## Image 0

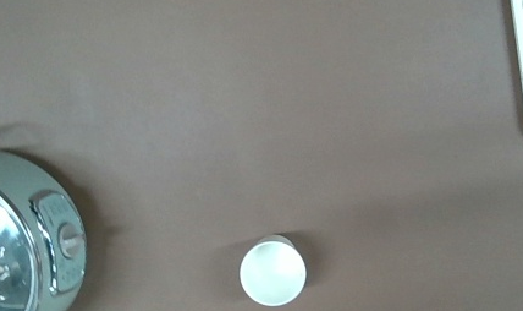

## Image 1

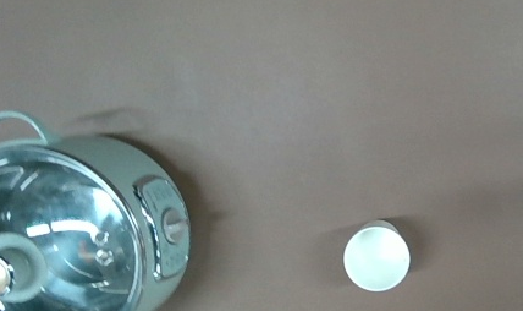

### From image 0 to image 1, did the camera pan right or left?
Left.

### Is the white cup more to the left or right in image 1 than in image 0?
Right.

